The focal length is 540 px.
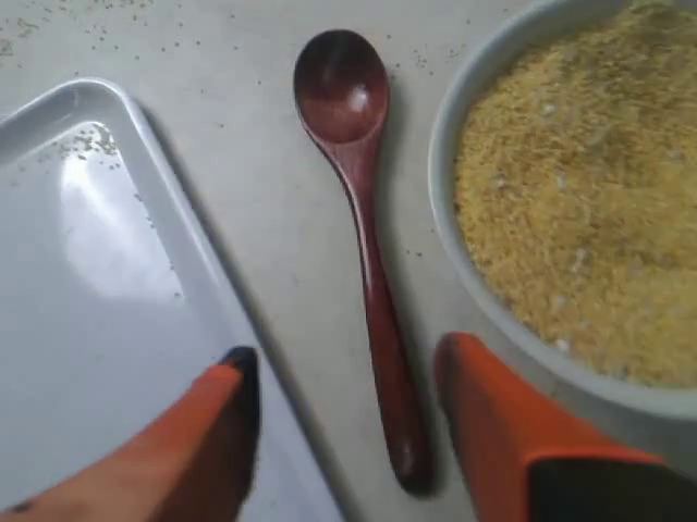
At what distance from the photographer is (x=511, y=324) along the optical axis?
0.498 ft

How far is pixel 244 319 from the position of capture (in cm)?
20.7

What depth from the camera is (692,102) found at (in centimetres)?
16.9

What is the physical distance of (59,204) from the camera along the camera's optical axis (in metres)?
0.24

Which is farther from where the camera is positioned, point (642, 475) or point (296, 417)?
point (296, 417)

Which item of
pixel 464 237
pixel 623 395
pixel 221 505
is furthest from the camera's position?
pixel 464 237

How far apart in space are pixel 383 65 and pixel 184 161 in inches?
3.85

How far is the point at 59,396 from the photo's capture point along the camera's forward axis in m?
0.22

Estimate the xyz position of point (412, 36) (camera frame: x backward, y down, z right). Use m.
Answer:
(-0.244, -0.092, 0.029)

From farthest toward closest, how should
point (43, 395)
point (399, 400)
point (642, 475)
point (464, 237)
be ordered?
point (43, 395) → point (399, 400) → point (464, 237) → point (642, 475)

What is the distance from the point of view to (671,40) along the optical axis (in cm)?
17.3

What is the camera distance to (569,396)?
0.619 ft

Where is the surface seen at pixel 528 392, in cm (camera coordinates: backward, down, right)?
(-9.2, 2.6, 3.1)

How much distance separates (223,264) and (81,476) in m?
0.15

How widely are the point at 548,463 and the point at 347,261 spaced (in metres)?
0.15

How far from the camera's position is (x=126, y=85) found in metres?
0.26

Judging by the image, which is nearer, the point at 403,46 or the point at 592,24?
the point at 592,24

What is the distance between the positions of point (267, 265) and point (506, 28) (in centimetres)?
12.5

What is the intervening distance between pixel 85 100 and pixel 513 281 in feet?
0.70

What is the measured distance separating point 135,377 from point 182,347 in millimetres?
22

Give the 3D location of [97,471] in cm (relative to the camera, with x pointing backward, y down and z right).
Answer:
(-7.3, 3.1, -3.4)

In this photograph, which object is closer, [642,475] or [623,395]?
[642,475]

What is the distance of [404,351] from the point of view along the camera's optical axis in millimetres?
196
